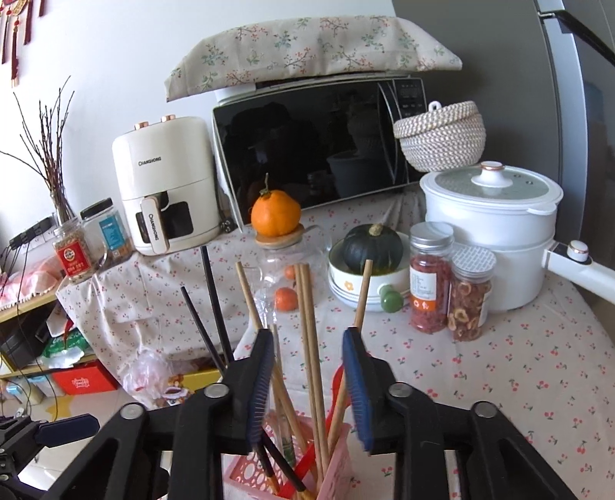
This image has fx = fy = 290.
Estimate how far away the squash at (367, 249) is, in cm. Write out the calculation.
Physical size ≈ 9.6 cm
Edges: (343, 249), (403, 249)
Size in pixels = 403 - 343 = 60 px
Depth = focal length · physical size / size in pixels = 290 · 9.6 / 60 = 46.4 cm
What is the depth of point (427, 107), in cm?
53.0
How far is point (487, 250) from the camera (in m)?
0.307
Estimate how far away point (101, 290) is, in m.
0.532
